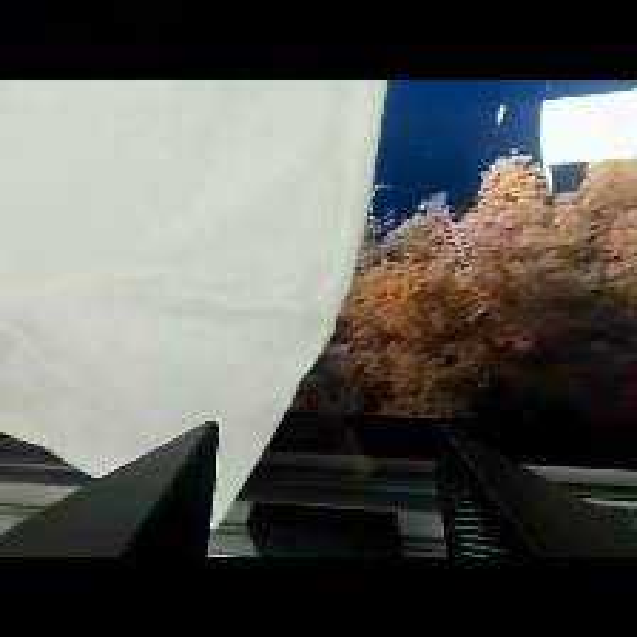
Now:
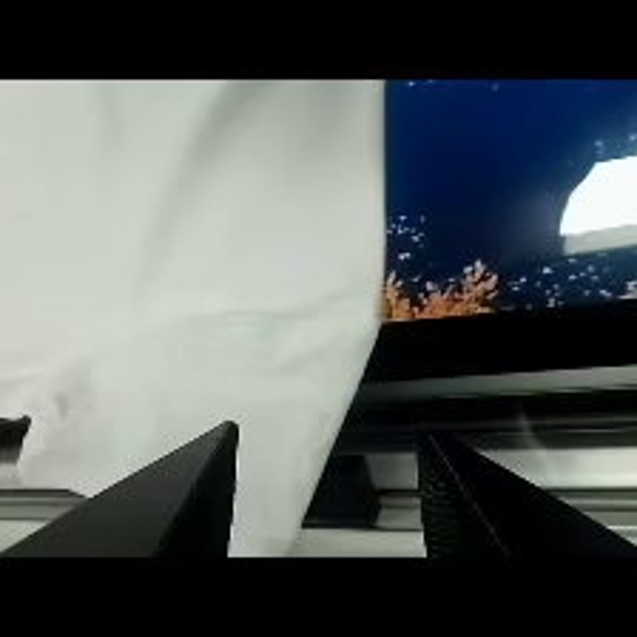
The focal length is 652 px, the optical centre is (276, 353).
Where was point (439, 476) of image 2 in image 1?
on the gripper
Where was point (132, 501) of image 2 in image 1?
on the gripper
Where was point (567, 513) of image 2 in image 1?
on the gripper
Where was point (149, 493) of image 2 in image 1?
on the gripper
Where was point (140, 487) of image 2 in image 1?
on the gripper
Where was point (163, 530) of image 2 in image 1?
on the gripper
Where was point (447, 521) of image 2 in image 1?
on the gripper
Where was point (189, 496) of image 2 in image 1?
on the gripper
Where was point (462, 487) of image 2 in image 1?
on the gripper
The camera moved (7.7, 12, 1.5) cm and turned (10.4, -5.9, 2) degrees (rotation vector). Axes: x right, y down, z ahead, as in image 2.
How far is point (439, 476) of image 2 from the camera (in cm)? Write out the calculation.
Match in image 1: it moves with the camera, so can't triangulate
Estimated depth ≈ 15.6 cm
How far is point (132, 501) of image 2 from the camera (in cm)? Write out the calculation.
Match in image 1: it moves with the camera, so can't triangulate
Estimated depth ≈ 12.1 cm
